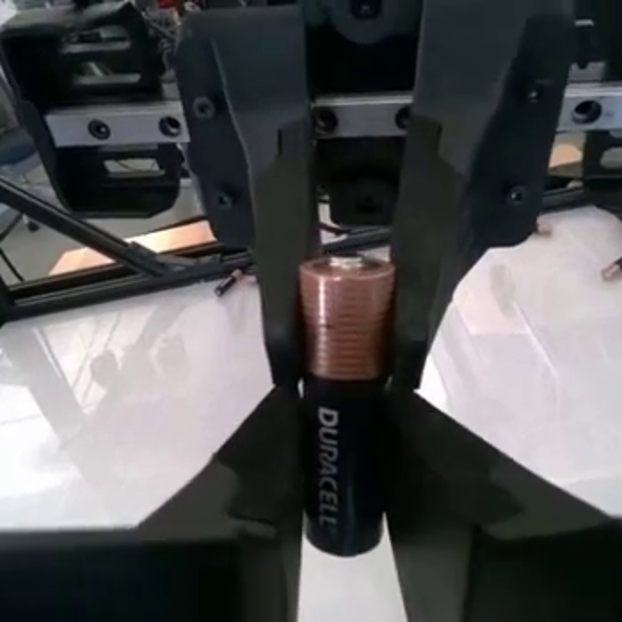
I'd like to know the width of the copper-topped battery at pixel (345, 283).
0.012 m
The copper-topped battery at pixel (345, 283) is how far from the camera?
0.084 m
Check the length of the copper-topped battery at pixel (345, 283).
0.018 m
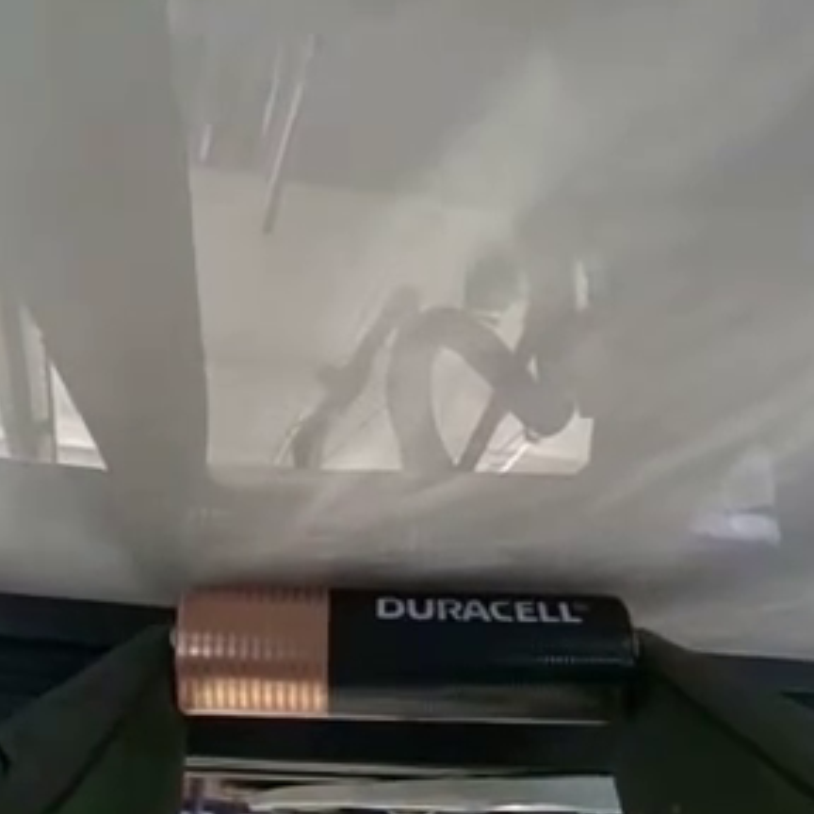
I'd like to know the width of the black-and-copper battery at pixel (391, 654).
0.013 m
The black-and-copper battery at pixel (391, 654) is how far from the camera?
0.096 m
Check the length of the black-and-copper battery at pixel (391, 654).
0.048 m
